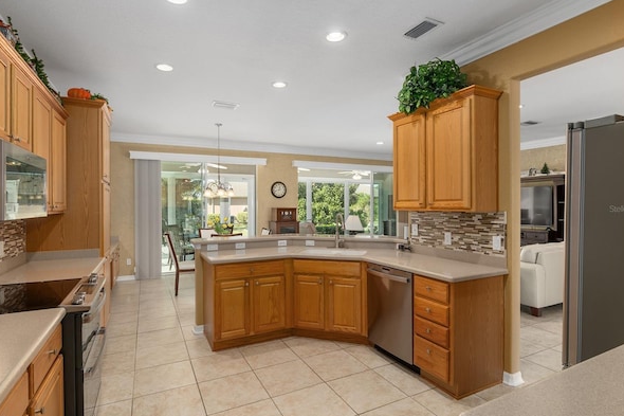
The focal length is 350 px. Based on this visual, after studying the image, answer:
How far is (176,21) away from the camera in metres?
2.57

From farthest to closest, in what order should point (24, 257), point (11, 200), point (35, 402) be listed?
point (24, 257), point (11, 200), point (35, 402)

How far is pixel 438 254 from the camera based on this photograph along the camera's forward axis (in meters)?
3.40

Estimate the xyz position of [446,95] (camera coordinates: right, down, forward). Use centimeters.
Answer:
(111, -92, 291)

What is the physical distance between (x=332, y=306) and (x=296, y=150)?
5121mm

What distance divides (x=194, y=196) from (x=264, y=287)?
4369 mm

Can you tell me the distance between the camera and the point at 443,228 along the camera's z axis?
336 cm

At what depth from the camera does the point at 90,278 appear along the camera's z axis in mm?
2507

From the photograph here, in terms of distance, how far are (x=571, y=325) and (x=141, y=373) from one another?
10.9 feet

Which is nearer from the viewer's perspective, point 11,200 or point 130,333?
point 11,200

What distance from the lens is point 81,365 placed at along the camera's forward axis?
1.92 meters

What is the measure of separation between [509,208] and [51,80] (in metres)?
4.64

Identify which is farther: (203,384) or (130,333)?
(130,333)

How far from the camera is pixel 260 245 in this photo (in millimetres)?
4185

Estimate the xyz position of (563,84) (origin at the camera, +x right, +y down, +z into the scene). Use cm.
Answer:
(284, -140, 403)

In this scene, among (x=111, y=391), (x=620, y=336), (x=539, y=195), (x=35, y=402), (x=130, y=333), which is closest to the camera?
(x=35, y=402)

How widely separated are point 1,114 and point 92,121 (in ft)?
4.85

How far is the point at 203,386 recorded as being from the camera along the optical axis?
2.75 m

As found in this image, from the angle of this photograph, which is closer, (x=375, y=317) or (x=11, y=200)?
(x=11, y=200)

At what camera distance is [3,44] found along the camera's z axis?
2.01 metres

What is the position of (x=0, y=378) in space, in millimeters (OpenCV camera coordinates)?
(-1003, 548, 1129)

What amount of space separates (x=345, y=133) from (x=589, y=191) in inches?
186

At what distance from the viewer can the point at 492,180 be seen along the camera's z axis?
2.86 meters
